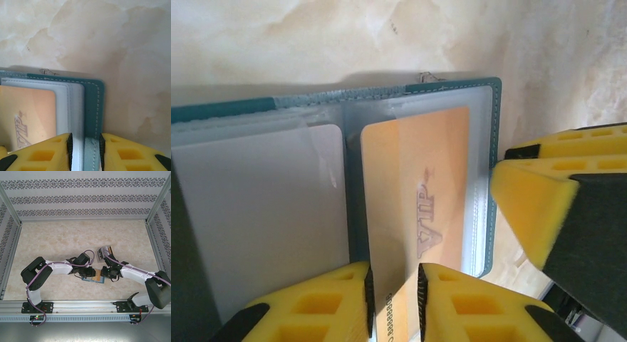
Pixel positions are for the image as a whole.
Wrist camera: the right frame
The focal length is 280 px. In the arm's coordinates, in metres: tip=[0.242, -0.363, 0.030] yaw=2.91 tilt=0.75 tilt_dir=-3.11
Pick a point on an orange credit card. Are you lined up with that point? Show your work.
Orange credit card: at (416, 206)
Spot straight below the gripper: (396, 276)
Gap right in the picture ≈ 0.010 m
Gap up in the picture ≈ 0.022 m
Picture right, in the arm's axes = (cos(yaw), sin(yaw)) = (cos(2.91), sin(2.91)) = (-0.973, 0.230)
Picture up, in the arm's axes = (-sin(yaw), cos(yaw)) = (-0.230, -0.973)
Move = gap right × picture right + gap up × picture up = 0.010 × (-0.973, 0.230) + 0.022 × (-0.230, -0.973) = (-0.015, -0.019) m
Goal = tip + move = (0.242, -0.363) + (-0.015, -0.019) = (0.227, -0.382) m
Distance to move = √((-0.015)² + (-0.019)²) = 0.024 m
Lined up (within 0.02 m)? 0.024 ≥ 0.02, so no
